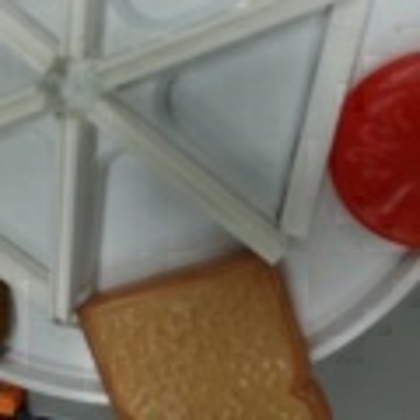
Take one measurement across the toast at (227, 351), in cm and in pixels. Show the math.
Actual size ≈ 7.9 cm
Edge pixels: (110, 389), (300, 329)
Apparent size = √((300 − 110)² + (389 − 329)²) = 199 px
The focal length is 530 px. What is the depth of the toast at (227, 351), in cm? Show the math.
Depth = focal length × actual size / apparent size = 530 × 7.9 / 199 = 21.0 cm
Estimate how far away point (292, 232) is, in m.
0.189
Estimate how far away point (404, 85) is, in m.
0.165
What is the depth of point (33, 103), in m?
0.172
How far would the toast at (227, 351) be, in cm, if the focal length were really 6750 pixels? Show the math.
Depth = focal length × actual size / apparent size = 6750 × 7.9 / 199 = 268.0 cm
